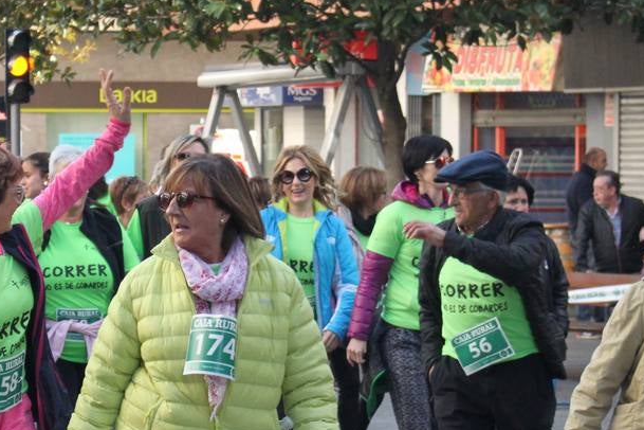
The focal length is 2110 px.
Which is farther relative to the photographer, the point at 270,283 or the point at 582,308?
the point at 582,308

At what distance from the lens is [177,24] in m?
22.3

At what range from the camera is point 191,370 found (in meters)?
5.68

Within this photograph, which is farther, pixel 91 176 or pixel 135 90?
pixel 135 90

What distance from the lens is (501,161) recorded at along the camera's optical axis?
840 cm

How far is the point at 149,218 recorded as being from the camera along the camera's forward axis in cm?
1081

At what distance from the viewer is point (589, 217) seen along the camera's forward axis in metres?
21.2

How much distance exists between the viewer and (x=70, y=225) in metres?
10.2

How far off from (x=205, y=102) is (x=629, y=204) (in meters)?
23.8

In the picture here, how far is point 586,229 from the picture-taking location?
69.9 ft

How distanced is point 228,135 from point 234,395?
32697 mm

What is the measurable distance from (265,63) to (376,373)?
460 inches

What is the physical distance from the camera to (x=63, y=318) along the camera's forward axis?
10.1 meters

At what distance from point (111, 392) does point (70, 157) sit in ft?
15.5

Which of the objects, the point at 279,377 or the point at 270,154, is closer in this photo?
the point at 279,377

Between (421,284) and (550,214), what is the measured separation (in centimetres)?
1985

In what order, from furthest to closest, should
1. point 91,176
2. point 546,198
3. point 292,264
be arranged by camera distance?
point 546,198 → point 292,264 → point 91,176

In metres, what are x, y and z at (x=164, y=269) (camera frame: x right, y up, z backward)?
(-0.43, -0.15, -5.82)

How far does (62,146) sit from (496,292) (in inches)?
130

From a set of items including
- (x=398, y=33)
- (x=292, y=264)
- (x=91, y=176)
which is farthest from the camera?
(x=398, y=33)

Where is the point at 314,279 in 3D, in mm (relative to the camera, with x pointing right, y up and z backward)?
(-40, -342, -11297)

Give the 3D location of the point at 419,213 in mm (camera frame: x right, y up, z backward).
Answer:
(460, 7, -10021)

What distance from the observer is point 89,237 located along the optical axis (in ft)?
33.5
